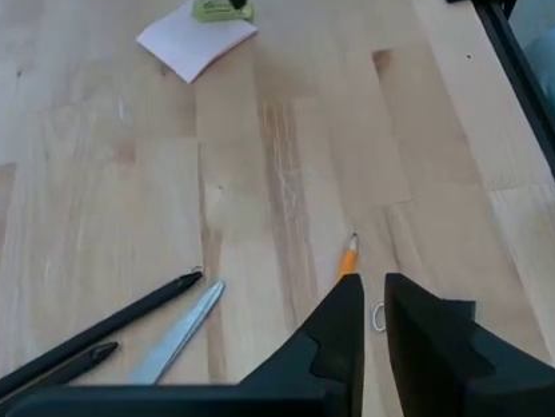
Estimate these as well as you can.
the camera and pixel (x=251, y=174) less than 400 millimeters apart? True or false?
True.

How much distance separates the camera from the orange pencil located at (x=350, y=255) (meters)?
0.258 meters.

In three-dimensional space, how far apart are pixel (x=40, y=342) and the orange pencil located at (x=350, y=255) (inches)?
7.7 inches.

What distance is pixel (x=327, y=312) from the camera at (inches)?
3.2 inches.

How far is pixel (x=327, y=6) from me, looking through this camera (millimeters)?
363 millimeters.

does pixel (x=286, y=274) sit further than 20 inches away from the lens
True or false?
False.

